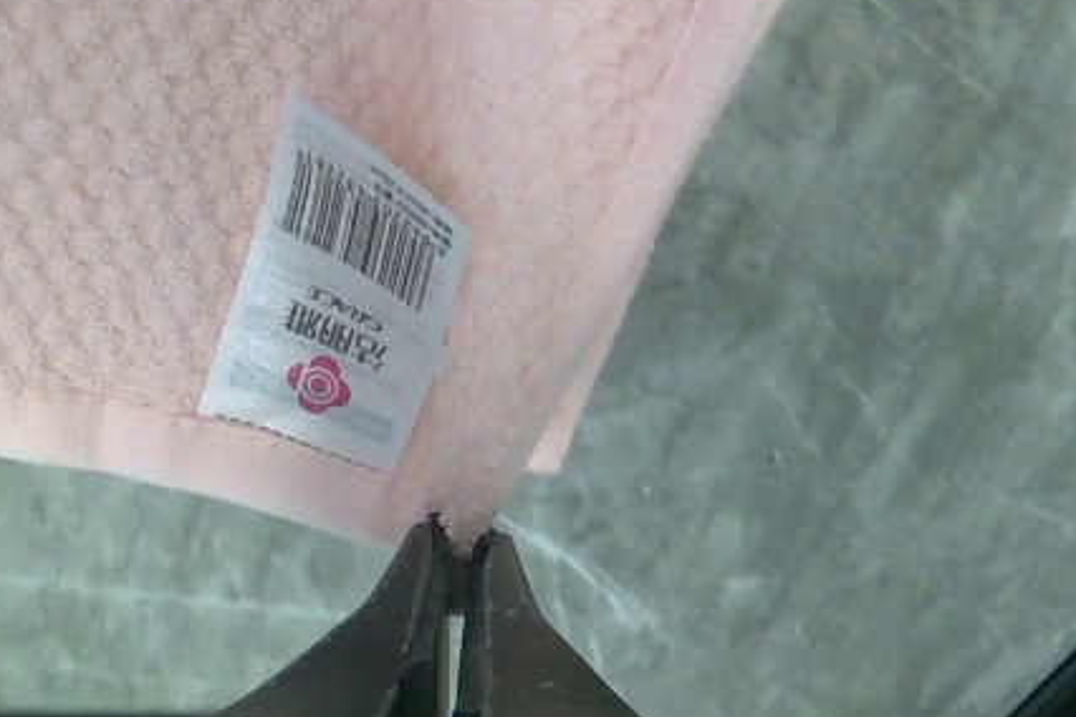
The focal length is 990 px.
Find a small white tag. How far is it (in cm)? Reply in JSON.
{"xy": [347, 289], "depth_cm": 14.0}
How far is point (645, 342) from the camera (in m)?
0.176
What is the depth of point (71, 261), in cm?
12.7
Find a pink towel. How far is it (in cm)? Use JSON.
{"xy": [44, 34], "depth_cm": 11.4}
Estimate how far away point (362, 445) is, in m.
0.156
